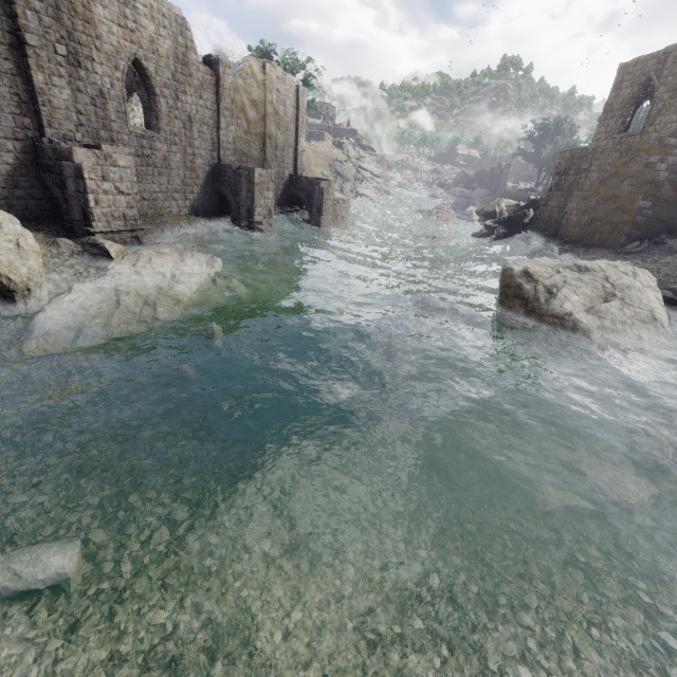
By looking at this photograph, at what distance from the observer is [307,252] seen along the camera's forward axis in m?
21.2

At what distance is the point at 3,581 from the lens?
4293 millimetres

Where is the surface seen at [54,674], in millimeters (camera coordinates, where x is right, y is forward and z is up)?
(-3248, 3871, -3841)

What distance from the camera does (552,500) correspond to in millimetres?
6711

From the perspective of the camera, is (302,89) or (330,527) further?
(302,89)

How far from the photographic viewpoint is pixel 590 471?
7.22 metres

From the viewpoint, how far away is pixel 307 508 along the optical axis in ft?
20.5

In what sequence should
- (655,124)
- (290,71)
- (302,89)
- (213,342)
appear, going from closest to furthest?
1. (213,342)
2. (655,124)
3. (302,89)
4. (290,71)

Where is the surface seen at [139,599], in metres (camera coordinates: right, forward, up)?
(-2.72, 4.62, -3.56)

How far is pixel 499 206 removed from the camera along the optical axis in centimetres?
3691

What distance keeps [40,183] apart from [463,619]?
1930 cm

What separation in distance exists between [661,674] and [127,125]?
77.1ft

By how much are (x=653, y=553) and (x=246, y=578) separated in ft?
23.1

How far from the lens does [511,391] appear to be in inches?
409

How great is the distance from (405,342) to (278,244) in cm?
1147

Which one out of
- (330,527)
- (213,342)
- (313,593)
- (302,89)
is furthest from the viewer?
(302,89)

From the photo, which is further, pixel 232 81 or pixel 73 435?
pixel 232 81

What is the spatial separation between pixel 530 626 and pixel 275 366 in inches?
306

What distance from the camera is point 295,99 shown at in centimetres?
2767

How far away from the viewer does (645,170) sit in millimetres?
20609

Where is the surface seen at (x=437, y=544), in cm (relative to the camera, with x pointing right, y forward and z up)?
(173, 591, -359)

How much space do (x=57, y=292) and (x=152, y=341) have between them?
3.70 meters

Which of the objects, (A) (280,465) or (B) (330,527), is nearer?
(B) (330,527)
